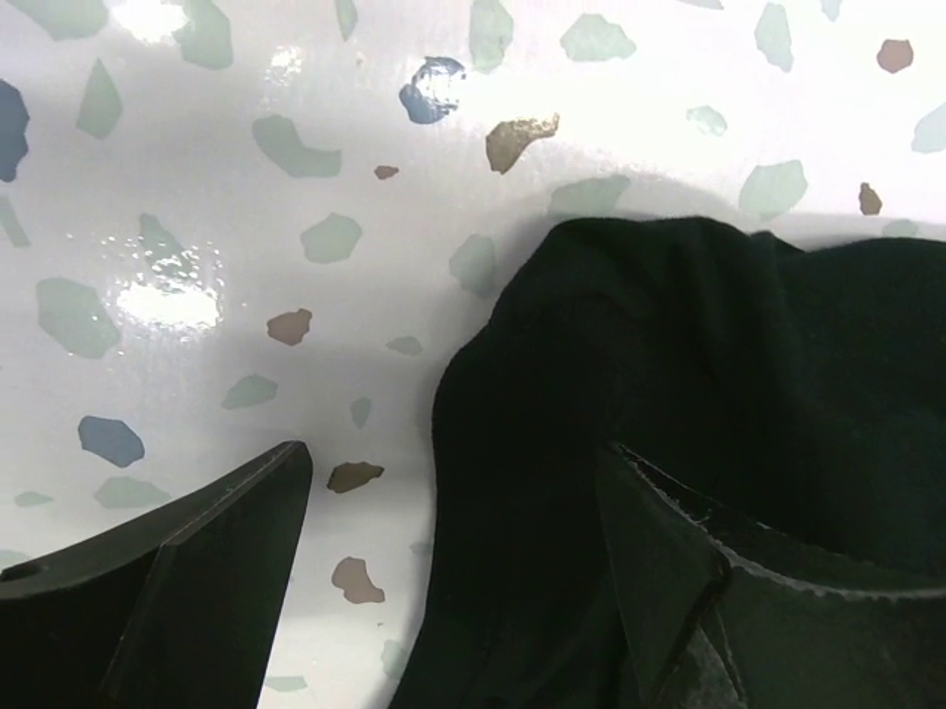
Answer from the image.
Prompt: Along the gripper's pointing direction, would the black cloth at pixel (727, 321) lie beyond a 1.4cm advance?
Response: Yes

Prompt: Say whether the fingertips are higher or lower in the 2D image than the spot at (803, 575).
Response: Higher

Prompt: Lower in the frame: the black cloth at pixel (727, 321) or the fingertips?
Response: The fingertips

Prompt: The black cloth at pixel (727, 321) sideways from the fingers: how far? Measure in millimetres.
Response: right 74

